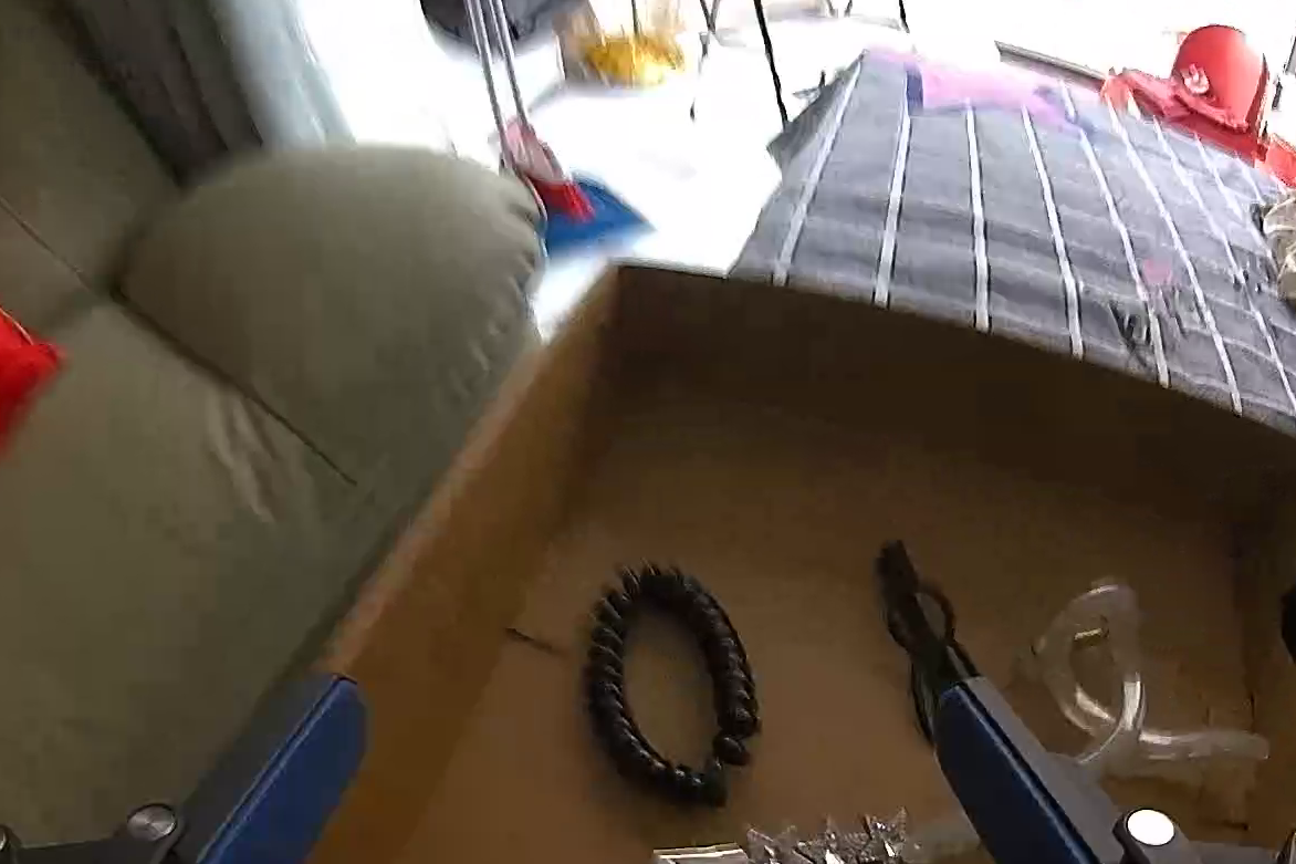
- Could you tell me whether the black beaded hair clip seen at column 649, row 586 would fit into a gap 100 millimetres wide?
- yes
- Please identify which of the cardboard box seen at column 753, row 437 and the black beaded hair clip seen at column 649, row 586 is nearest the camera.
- the black beaded hair clip
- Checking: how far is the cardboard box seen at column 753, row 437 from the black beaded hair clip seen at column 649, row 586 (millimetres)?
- ~64 millimetres
